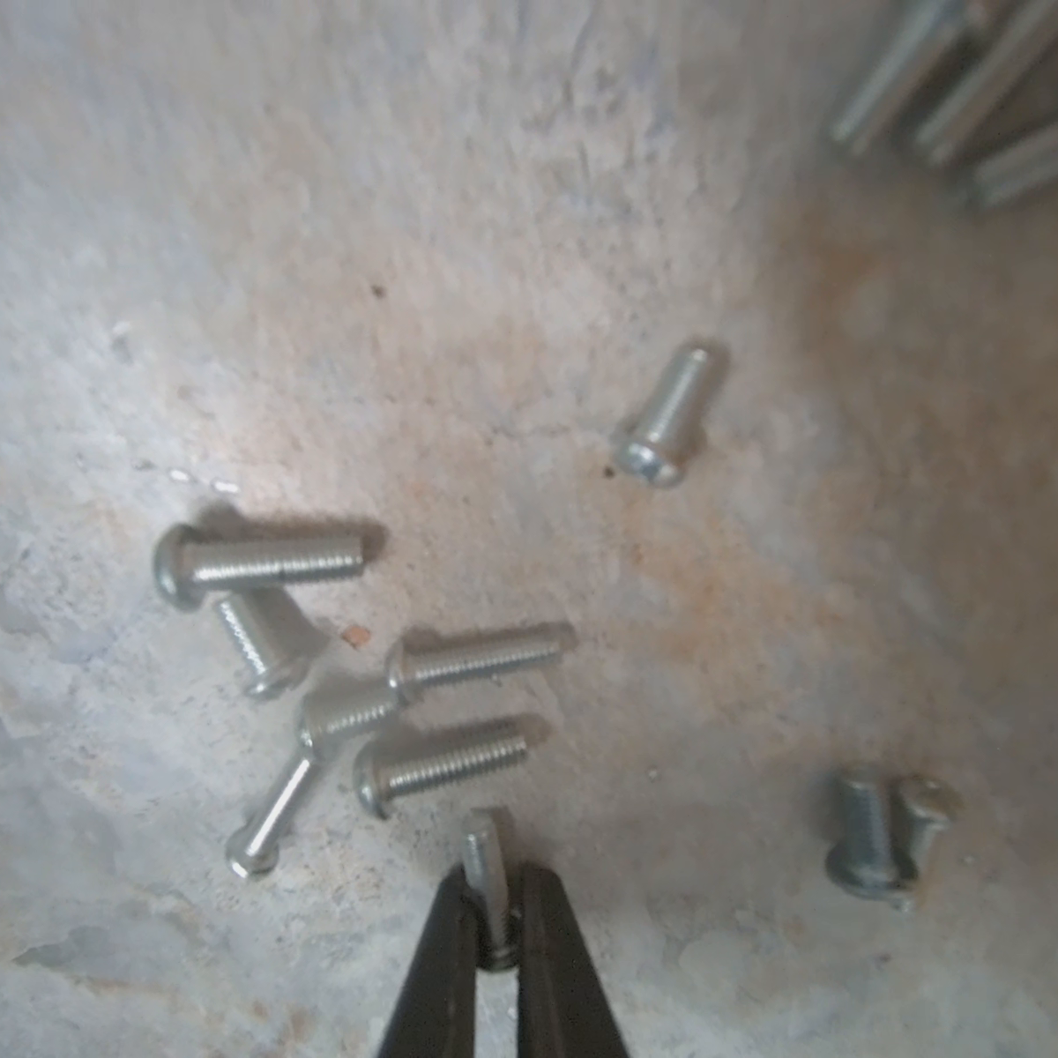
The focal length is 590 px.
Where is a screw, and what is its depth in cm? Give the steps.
Position in the image: (453, 755)
Endpoints: (356, 789), (518, 722)
Size in pixels = sqrt((518 - 356)**2 + (789 - 722)**2) = 175 px
Actual size ~ 2.5 cm
Distance from the camera = focal length * actual size / size in pixels = 590 * 2.5 / 175 = 8.4 cm
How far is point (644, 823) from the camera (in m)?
0.091
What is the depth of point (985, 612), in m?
0.078
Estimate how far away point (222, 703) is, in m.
0.086
